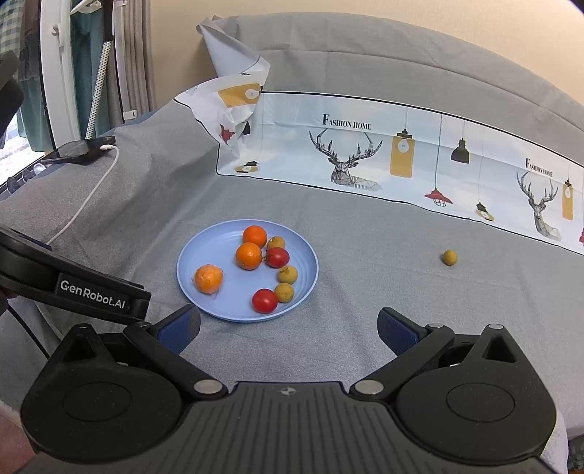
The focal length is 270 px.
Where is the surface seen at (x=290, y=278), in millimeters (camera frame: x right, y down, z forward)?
(-1, 46, 367)

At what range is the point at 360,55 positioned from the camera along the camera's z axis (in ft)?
1.828

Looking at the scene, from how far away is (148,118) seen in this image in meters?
0.456

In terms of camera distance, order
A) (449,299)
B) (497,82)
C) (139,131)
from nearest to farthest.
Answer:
1. (449,299)
2. (139,131)
3. (497,82)

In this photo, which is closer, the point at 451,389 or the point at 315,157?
the point at 451,389

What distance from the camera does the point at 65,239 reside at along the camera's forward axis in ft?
0.808

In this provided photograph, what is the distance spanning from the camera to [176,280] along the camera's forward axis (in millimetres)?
363

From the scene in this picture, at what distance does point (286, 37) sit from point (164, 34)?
58.0cm

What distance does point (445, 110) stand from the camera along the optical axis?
0.562 metres

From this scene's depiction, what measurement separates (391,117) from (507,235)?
41.4 centimetres

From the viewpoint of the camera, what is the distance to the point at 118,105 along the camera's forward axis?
0.710 metres

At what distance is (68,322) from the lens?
251 mm

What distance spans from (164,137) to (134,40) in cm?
69.4

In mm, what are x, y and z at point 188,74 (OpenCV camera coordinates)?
(-389, -642, 834)

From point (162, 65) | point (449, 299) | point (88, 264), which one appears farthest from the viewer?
point (162, 65)

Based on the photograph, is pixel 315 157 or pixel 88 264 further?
pixel 315 157

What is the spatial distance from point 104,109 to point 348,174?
0.820 metres

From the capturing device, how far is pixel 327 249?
17.40 inches

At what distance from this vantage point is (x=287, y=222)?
49.0 cm

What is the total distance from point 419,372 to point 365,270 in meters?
0.356

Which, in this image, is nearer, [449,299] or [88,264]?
[88,264]

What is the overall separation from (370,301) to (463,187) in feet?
1.603

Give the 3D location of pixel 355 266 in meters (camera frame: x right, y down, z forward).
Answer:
(0.099, 0.034, 0.415)
